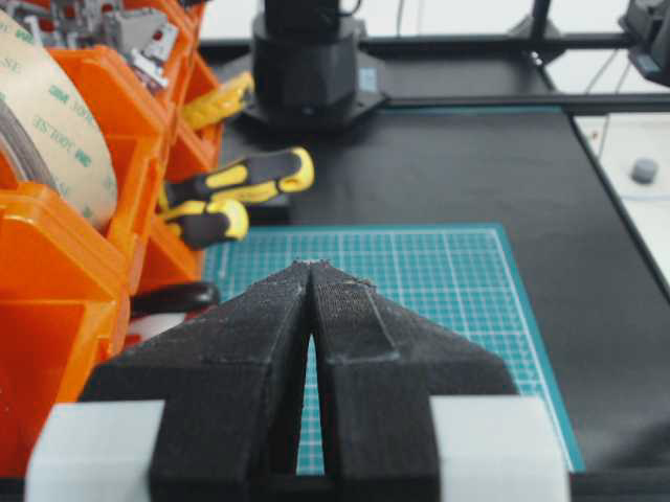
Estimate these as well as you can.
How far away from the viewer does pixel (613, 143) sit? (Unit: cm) 190.7
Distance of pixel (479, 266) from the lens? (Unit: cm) 59.3
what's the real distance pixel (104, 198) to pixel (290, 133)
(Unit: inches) 20.0
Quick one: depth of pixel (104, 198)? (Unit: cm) 25.3
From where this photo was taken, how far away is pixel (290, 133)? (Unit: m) 0.746
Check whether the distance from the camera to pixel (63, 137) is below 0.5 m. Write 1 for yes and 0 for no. 1
